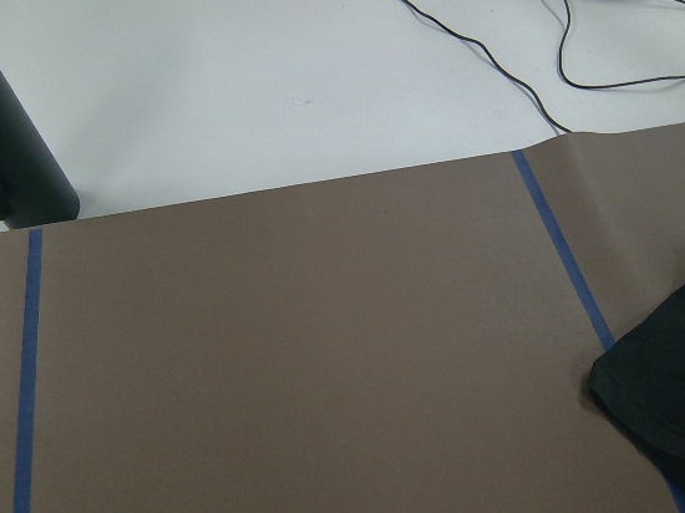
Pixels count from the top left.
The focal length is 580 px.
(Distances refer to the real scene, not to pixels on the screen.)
Measured point to point, the spot at pixel column 524, row 145 and the spot at pixel column 542, row 502 are 41.0 cm apart.
Of the two, the spot at pixel column 524, row 145 and the spot at pixel column 323, row 433, the one nearest the camera is the spot at pixel column 323, row 433.
For the spot at pixel column 30, row 283 versus the spot at pixel column 137, row 184, the deeper object is the spot at pixel column 137, row 184.
The camera is separated from the spot at pixel column 292, row 131 by 65.0 cm.
The camera's distance to the spot at pixel column 567, row 447 comes out to 37.6 cm.
The segment joining the spot at pixel column 323, row 433 and the spot at pixel column 292, row 131 has a length of 37.5 cm.
The spot at pixel column 137, row 184 lies at a distance from the spot at pixel column 567, row 447 of about 47.1 cm.
